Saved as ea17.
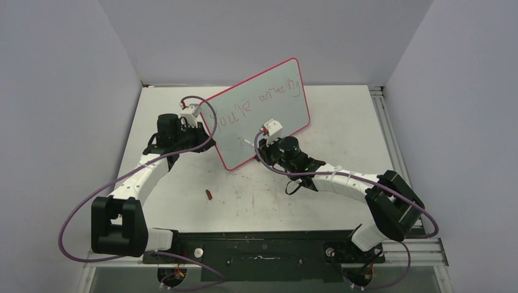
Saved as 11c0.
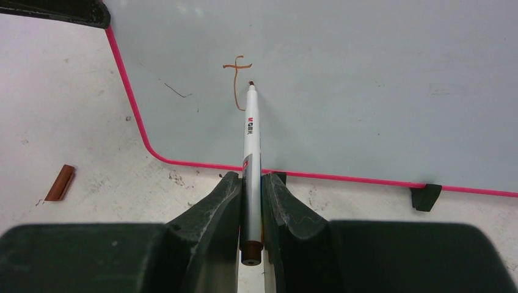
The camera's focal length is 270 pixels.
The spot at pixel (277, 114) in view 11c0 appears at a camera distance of 22.0 cm.
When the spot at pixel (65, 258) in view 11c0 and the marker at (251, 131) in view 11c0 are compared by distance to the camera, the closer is the spot at pixel (65, 258) in view 11c0.
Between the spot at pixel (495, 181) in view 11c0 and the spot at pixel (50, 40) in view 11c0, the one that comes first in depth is the spot at pixel (495, 181) in view 11c0.
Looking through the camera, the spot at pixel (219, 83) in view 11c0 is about 20.9 cm away.
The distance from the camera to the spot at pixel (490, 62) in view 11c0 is 17.1 cm.
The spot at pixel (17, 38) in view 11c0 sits 37.6 cm from the camera.
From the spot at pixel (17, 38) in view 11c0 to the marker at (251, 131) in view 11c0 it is 43.1 cm.
